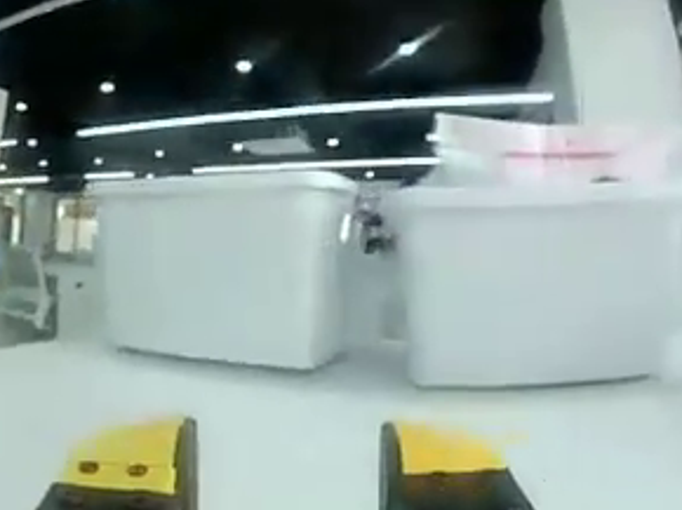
In three-dimensional space, how far apart are point column 518, row 346 and the white desktop at column 657, row 487?
A. 109 mm
B. 182 mm
C. 65 mm
D. 304 mm
Answer: D. 304 mm
In three-dimensional space, how far apart are point column 631, row 217 and point column 276, row 132?
A. 8460 mm
B. 15100 mm
C. 26950 mm
D. 4740 mm
Answer: D. 4740 mm
In three-dimensional space, how far apart are point column 422, row 393 and point column 457, row 179?
A. 509 mm
B. 264 mm
Answer: B. 264 mm
